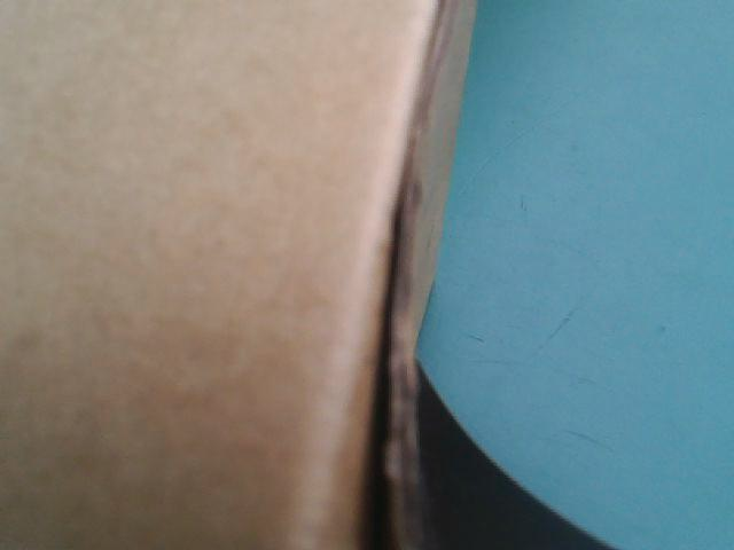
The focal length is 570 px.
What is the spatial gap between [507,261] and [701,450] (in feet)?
0.333

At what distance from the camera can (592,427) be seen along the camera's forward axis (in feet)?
0.733

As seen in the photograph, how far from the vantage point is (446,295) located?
9.70 inches

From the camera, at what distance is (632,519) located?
21.1 cm

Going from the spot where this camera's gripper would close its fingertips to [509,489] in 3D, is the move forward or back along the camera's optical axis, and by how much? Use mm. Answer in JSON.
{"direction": "back", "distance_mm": 50}

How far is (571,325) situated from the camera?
237mm

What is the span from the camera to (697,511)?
0.689 feet

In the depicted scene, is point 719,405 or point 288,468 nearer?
point 288,468

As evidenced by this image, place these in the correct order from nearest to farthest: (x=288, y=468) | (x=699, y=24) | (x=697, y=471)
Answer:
(x=288, y=468) < (x=697, y=471) < (x=699, y=24)

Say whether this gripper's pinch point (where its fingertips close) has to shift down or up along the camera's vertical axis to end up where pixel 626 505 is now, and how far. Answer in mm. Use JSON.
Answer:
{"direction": "down", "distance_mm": 64}

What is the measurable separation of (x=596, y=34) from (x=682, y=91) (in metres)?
0.049

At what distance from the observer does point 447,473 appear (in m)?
0.077

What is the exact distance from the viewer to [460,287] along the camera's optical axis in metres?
0.247

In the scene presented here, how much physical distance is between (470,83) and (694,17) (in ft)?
0.375

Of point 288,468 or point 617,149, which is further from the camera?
point 617,149

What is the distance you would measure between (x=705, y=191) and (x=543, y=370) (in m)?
0.109

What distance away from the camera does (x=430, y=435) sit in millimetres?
86

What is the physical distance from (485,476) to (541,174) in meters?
0.206

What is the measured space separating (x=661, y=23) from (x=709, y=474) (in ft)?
0.682

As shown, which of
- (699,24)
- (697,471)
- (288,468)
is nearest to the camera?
(288,468)

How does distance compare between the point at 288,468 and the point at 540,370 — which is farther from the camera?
the point at 540,370

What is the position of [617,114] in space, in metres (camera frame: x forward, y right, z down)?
(0.268, 0.118, -0.063)

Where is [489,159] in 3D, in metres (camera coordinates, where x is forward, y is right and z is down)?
(0.266, 0.058, -0.042)

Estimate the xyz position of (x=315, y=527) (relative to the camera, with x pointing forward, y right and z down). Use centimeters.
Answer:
(6.1, -0.5, 3.0)

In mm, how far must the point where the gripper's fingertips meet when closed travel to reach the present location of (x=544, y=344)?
135

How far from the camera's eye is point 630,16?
11.20 inches

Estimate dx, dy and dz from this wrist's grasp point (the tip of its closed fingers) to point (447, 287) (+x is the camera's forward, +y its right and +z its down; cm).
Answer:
(12.5, 3.5, -1.5)
